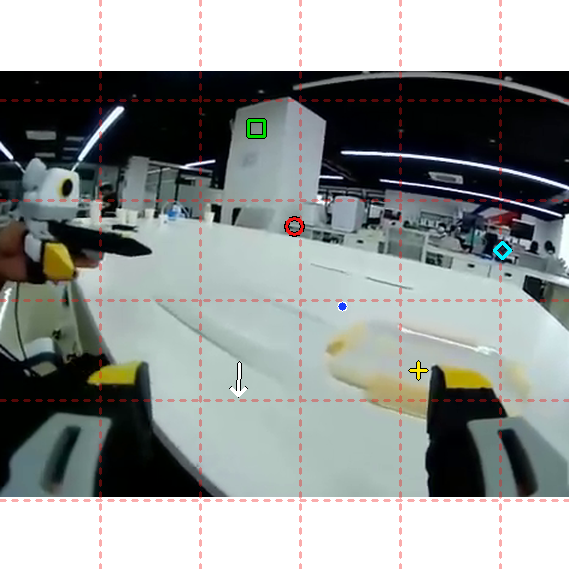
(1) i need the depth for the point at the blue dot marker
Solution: 1.3 feet
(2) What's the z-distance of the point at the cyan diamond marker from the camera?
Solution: 7.3 feet
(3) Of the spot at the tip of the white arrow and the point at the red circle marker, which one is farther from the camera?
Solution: the point at the red circle marker
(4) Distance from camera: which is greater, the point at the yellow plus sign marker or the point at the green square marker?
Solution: the point at the green square marker
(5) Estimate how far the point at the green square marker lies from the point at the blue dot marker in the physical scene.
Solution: 12.0 feet
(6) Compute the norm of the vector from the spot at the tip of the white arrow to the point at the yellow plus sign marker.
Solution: 0.6 feet
